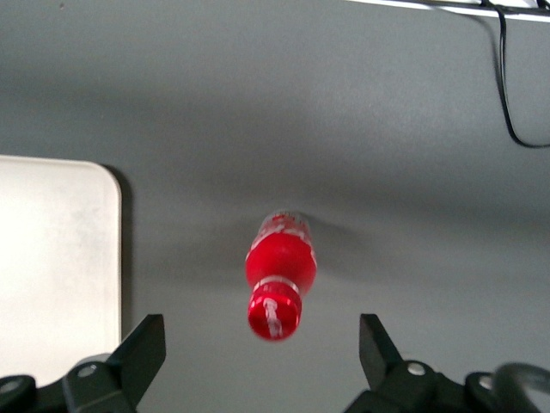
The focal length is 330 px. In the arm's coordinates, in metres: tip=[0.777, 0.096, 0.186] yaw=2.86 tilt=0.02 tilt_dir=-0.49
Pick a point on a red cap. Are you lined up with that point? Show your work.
Red cap: at (276, 303)
Spot straight below the gripper: (260, 307)
Offset right in the picture ≈ 0.009 m
Offset up in the picture ≈ 0.003 m
Picture right, in the arm's axes = (cos(yaw), sin(yaw)) = (cos(2.86), sin(2.86)) = (-0.961, 0.278)
Picture up, in the arm's axes = (-sin(yaw), cos(yaw)) = (-0.278, -0.961)
Move = offset right · picture right + offset up · picture up = 0.009 · (-0.961, 0.278) + 0.003 · (-0.278, -0.961) = (-0.009, 0.000) m
Target = tip + move = (0.777, 0.096) + (-0.009, 0.000) = (0.768, 0.096) m
Length of the move = √((-0.009)² + 0.000²) = 0.009 m
Lined up (within 0.02 m)? 0.009 < 0.02, so yes
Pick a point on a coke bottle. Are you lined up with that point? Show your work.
Coke bottle: at (281, 264)
Spot straight below the gripper: (260, 307)
Offset right in the picture ≈ 0.011 m
Offset up in the picture ≈ 0.012 m
Picture right, in the arm's axes = (cos(yaw), sin(yaw)) = (cos(2.86), sin(2.86)) = (-0.961, 0.278)
Picture up, in the arm's axes = (-sin(yaw), cos(yaw)) = (-0.278, -0.961)
Move = offset right · picture right + offset up · picture up = 0.011 · (-0.961, 0.278) + 0.012 · (-0.278, -0.961) = (-0.014, -0.008) m
Target = tip + move = (0.777, 0.096) + (-0.014, -0.008) = (0.763, 0.088) m
Length of the move = √((-0.014)² + (-0.008)²) = 0.016 m
Lined up (within 0.02 m)? 0.016 < 0.02, so yes
